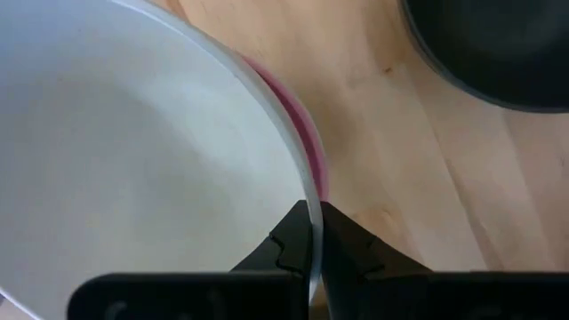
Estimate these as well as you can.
Q: How far does the spot at pixel 260,230 lie from the point of view of this shot, in cm?
A: 12.8
Q: Looking at this photo, is the spot at pixel 317,20 or the spot at pixel 108,102 farther from where the picture was taken?
A: spot at pixel 317,20
Q: Tell me the distance between the spot at pixel 108,102 and the spot at pixel 434,218. In cm, please.
A: 23.3
Q: distance from the spot at pixel 390,224 to the spot at pixel 260,230, in cm?
A: 14.5
